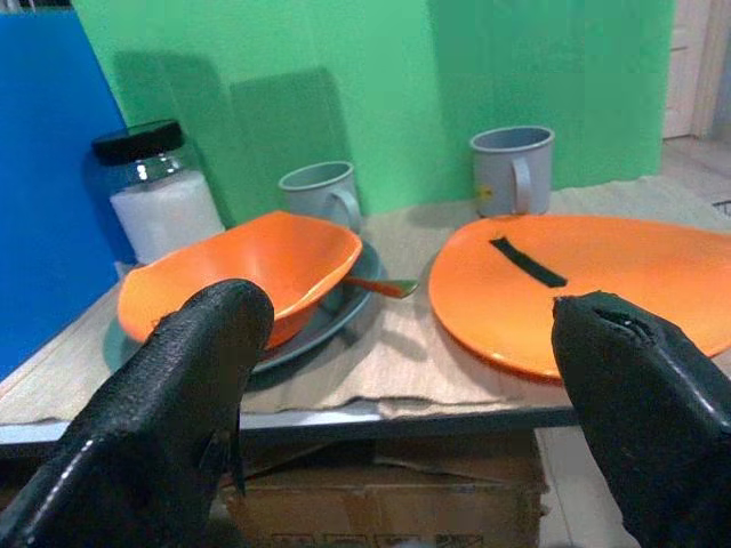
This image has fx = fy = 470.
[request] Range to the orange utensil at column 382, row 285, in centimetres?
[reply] 34.1
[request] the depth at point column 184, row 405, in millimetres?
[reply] 65
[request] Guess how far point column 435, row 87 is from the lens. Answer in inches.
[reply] 19.9
